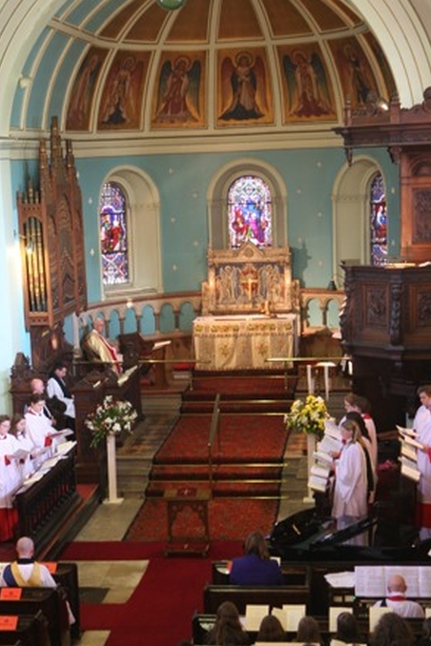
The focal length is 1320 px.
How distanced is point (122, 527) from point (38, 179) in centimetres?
646

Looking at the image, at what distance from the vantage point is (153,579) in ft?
50.9

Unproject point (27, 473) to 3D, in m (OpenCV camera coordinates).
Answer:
(-2.41, 1.92, 16.80)

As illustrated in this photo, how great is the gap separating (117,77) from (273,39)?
9.91ft

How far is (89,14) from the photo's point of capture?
21.6 meters

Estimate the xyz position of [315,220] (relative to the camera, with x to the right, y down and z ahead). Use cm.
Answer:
(196, -202, 2621)

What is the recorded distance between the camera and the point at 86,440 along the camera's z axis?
19.3 m

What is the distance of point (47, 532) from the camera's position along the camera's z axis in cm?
1659

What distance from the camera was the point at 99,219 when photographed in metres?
26.0

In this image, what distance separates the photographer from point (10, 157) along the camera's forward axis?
65.4ft

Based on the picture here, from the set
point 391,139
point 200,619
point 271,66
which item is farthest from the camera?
point 271,66

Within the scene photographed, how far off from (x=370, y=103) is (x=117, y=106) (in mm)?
8382

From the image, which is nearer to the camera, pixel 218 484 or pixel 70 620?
pixel 70 620

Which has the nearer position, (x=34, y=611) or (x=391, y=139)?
(x=34, y=611)

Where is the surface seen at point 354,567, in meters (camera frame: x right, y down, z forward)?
(1.35, 2.38, 12.79)

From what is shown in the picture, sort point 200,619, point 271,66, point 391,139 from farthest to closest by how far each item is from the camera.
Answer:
1. point 271,66
2. point 391,139
3. point 200,619

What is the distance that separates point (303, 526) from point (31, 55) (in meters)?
9.40

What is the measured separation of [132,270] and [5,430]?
10.9 m

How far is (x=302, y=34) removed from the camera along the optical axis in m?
24.8

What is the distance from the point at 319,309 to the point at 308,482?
9188 mm

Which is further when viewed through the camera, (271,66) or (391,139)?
(271,66)

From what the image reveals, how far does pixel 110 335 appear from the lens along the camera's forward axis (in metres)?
26.0

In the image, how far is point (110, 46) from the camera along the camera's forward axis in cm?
2377
